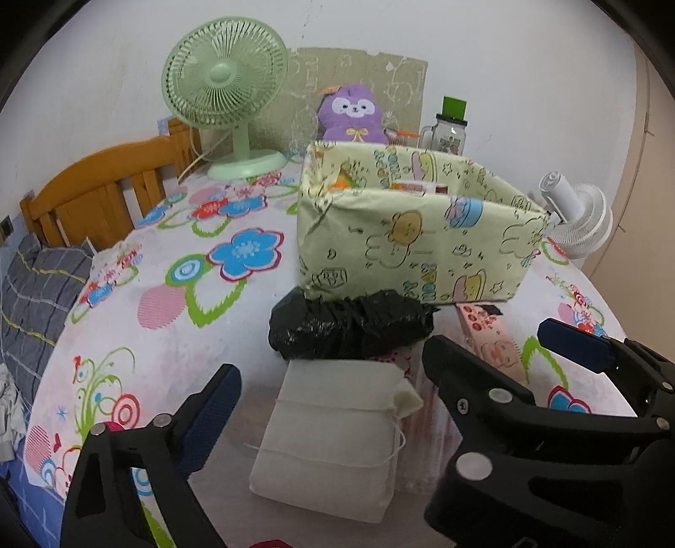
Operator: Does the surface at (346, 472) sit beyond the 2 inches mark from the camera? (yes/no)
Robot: Yes
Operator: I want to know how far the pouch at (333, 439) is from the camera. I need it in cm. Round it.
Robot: 11 centimeters
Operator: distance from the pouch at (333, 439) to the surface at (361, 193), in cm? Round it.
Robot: 13 centimeters
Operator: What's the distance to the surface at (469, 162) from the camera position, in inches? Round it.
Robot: 10 inches
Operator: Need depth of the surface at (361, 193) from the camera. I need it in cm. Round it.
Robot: 13 centimeters
